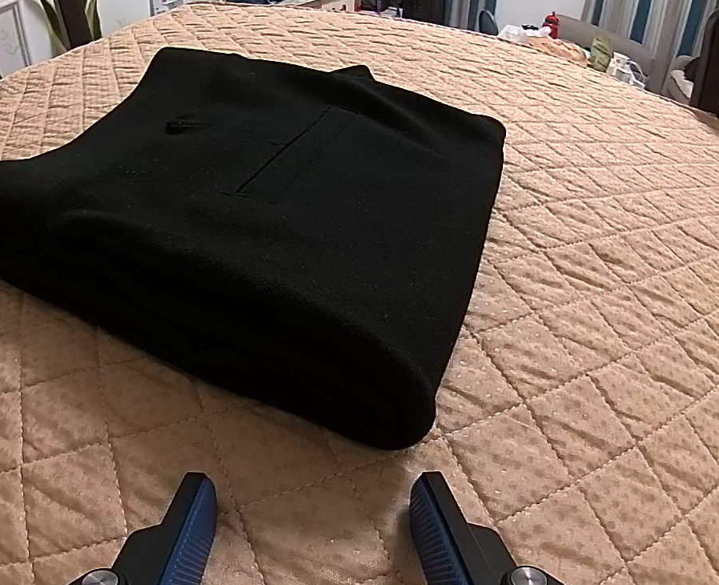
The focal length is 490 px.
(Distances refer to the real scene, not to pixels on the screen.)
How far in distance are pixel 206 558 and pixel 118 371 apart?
0.071 metres

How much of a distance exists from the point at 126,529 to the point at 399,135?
0.190m

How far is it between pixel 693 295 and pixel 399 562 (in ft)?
0.620

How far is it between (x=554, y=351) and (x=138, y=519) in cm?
14.1

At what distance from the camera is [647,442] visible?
0.137 meters

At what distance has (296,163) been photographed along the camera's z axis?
188mm

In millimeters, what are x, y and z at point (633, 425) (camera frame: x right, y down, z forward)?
(92, 40, 142)

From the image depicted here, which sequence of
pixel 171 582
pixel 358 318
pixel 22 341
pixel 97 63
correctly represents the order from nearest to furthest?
1. pixel 171 582
2. pixel 358 318
3. pixel 22 341
4. pixel 97 63

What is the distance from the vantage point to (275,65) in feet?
0.827

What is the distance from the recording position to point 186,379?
0.465ft

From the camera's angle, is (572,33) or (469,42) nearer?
(469,42)

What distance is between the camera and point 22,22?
115.0 cm

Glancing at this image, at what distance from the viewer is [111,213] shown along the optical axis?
0.481 feet

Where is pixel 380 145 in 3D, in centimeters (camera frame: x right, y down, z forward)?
(1.0, -6.4, 20.9)

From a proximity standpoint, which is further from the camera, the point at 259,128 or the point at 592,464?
the point at 259,128

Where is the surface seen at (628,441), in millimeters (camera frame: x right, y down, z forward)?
(88, 44, 137)

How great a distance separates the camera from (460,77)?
0.376 metres

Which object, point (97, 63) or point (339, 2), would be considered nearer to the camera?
point (97, 63)

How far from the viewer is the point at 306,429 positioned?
0.436ft

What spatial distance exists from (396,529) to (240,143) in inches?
6.29

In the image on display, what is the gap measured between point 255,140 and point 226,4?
53.1cm

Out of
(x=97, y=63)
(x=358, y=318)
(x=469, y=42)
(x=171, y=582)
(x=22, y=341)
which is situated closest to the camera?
(x=171, y=582)

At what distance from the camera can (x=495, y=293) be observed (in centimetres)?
18.1
